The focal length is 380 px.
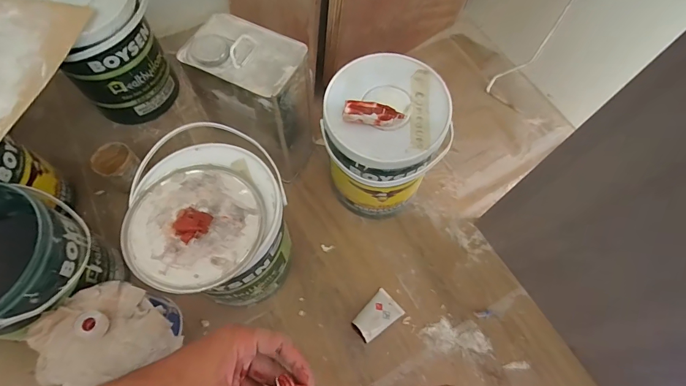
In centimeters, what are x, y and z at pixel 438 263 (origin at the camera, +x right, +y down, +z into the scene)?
(16.3, 12.1, 64.0)

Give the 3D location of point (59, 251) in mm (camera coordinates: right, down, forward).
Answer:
(-338, 70, 447)

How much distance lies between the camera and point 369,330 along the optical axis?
56.5 centimetres

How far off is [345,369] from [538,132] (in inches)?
22.47

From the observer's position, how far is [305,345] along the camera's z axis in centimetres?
57.9

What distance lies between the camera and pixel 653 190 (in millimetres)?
418

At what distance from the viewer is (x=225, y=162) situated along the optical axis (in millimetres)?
463

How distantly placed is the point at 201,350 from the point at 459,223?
1.622 feet

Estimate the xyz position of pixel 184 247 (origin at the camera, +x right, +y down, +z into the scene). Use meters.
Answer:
(-0.172, 0.059, 0.405)

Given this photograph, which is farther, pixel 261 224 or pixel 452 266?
pixel 452 266

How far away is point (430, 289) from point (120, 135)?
24.62 inches

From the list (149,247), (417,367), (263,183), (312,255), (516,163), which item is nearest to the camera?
(149,247)

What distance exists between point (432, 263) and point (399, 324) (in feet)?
0.383

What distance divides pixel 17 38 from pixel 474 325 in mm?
808

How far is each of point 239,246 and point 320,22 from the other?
39.4 centimetres

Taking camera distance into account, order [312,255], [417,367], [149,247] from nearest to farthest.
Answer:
[149,247] < [417,367] < [312,255]

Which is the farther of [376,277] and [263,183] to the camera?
[376,277]

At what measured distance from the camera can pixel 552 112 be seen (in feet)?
2.451

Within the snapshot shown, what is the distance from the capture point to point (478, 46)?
82.8 centimetres

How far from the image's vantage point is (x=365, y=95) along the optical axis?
1.689 ft

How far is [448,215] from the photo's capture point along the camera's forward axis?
669 mm

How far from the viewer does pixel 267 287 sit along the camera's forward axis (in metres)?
0.549

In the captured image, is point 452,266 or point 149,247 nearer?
point 149,247
